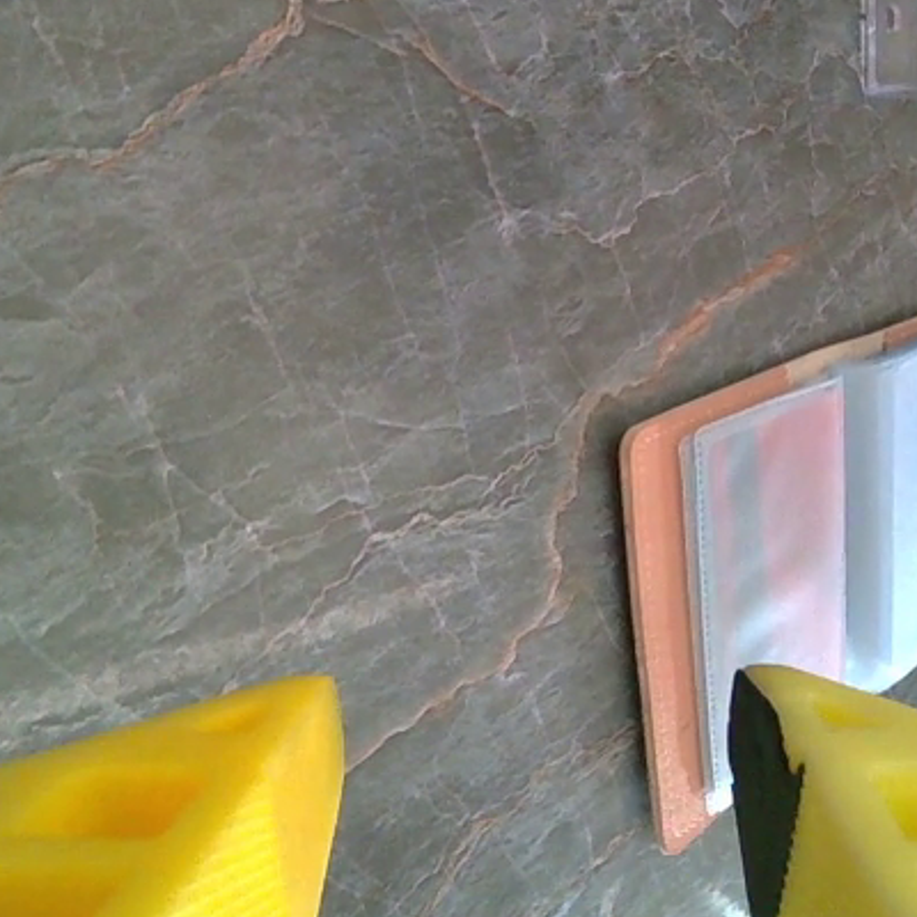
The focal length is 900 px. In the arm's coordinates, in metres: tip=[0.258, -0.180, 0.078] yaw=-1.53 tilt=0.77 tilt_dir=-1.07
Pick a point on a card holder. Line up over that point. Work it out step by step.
Card holder: pixel (812, 565)
Where the gripper would land: (262, 557)
Error right in the image ~ 0.137 m
Error up in the image ~ -0.031 m
Image right, in the arm's axes = (cos(yaw), sin(yaw)) = (cos(-1.53), sin(-1.53)) = (0.041, -0.999)
Image up, in the arm's axes = (-sin(yaw), cos(yaw)) = (0.999, 0.041)
Move = error right * image right + error up * image up = 0.137 * (0.041, -0.999) + (-0.031) * (0.999, 0.041) = (-0.025, -0.138) m
New position = tip + move = (0.258, -0.180) + (-0.025, -0.138) = (0.233, -0.318) m
Length of the move = sqrt((-0.025)**2 + (-0.138)**2) = 0.140 m
Already lined up (within 0.02 m)? 0.140 >= 0.02, so no
